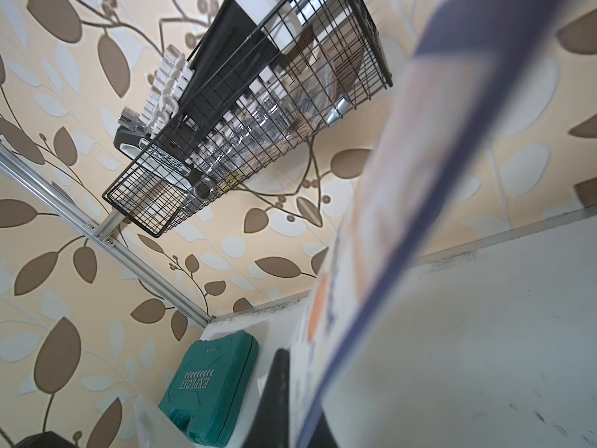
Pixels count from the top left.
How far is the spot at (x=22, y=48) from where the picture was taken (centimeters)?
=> about 41.3 centimeters
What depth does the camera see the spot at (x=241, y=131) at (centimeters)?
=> about 26.0 centimeters
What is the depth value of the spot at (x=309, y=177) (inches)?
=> about 17.7 inches
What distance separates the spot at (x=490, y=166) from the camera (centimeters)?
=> about 37.0 centimeters
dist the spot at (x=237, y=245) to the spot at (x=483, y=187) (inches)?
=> about 19.3 inches
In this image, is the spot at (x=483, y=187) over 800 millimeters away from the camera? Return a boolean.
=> false
